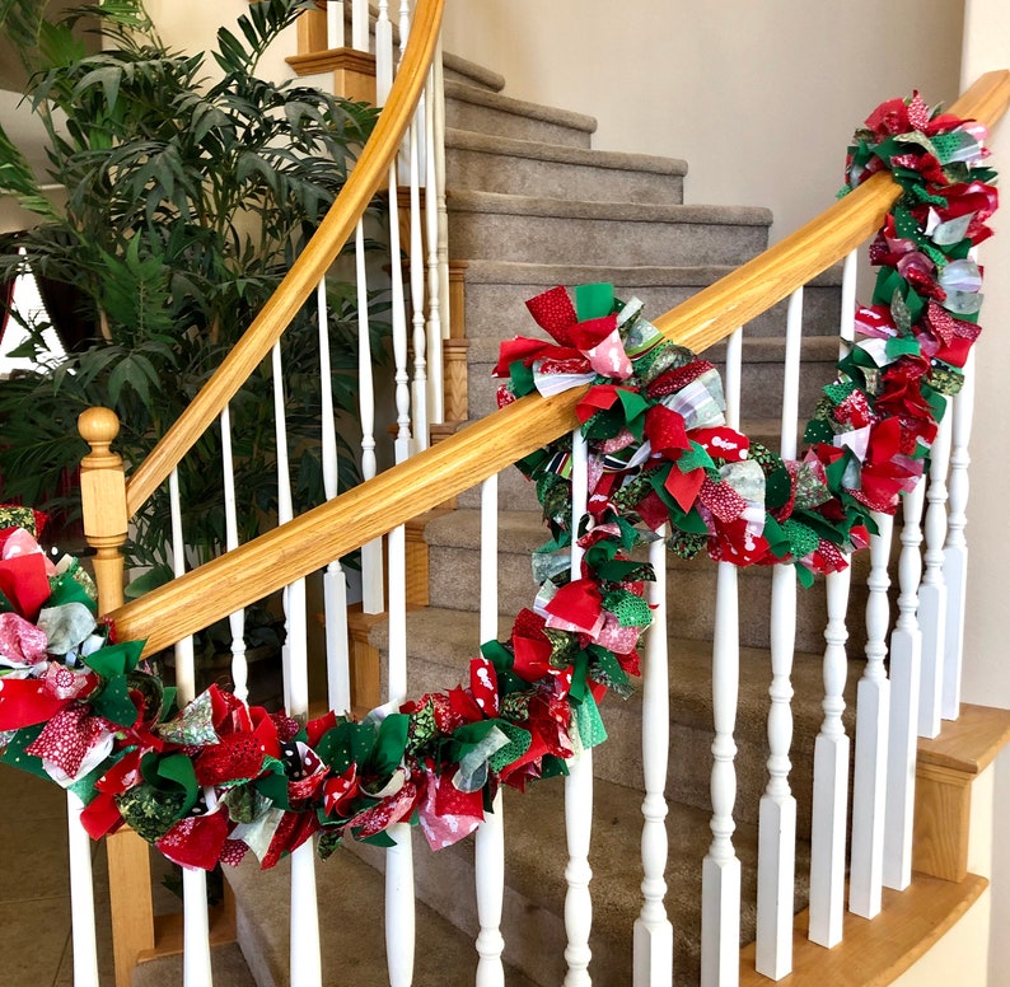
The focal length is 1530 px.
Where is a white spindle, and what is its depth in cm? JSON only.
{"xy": [781, 715], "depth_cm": 197.4}
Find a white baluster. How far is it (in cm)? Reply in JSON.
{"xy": [833, 719], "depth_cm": 205.5}
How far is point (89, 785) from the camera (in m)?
1.584
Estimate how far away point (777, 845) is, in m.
1.993
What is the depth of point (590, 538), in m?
1.714
